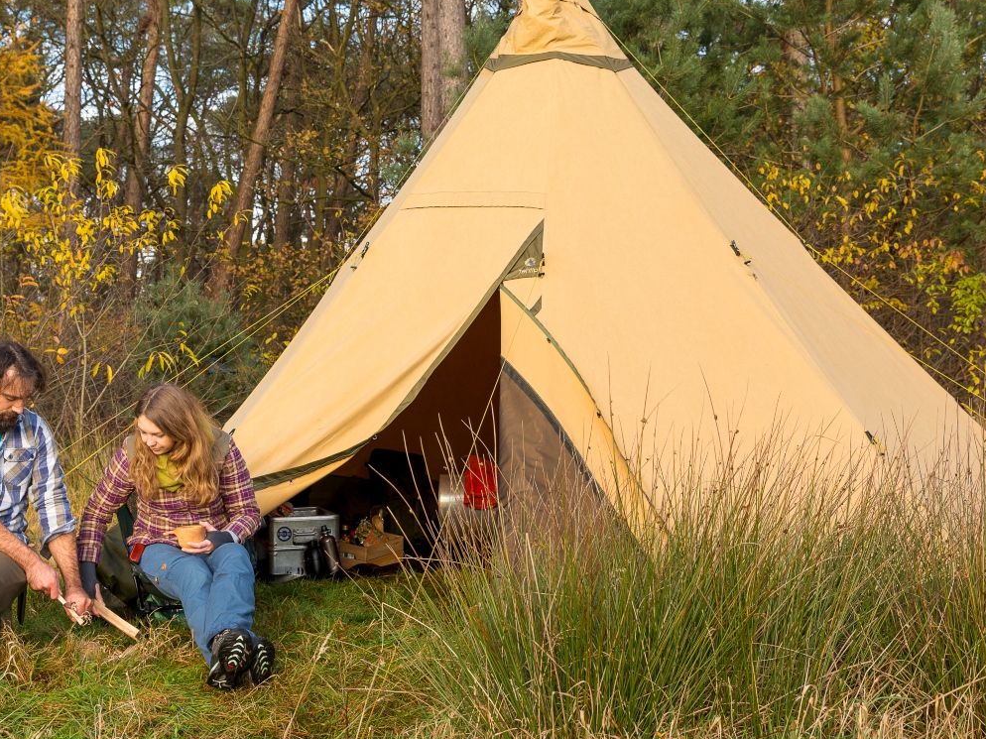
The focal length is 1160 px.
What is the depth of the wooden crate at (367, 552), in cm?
483.6
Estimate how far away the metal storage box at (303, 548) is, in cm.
465.6
